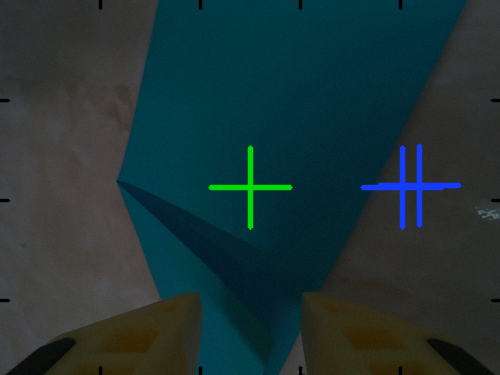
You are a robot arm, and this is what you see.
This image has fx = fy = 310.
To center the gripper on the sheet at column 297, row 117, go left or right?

Right.

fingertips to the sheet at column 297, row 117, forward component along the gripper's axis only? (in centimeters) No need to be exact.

Roughly 4 centimeters.

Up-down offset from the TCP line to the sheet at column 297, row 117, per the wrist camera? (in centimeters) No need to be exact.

5 centimeters up.

